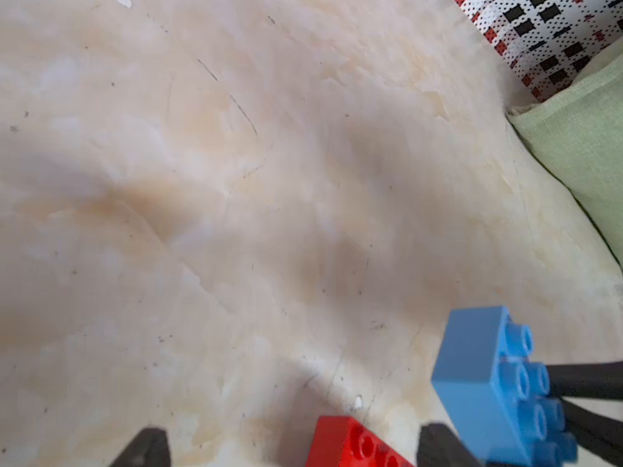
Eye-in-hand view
1. Depth of the surface at (564, 122) from the viewer? Roughly is fine.
about 50 cm
2. Can you tell if the surface at (247, 84) is closer to the camera than the surface at (97, 44)? Answer yes or no.
no
3. What's the camera's distance to the surface at (422, 296)? Roughly is fine.
about 30 cm
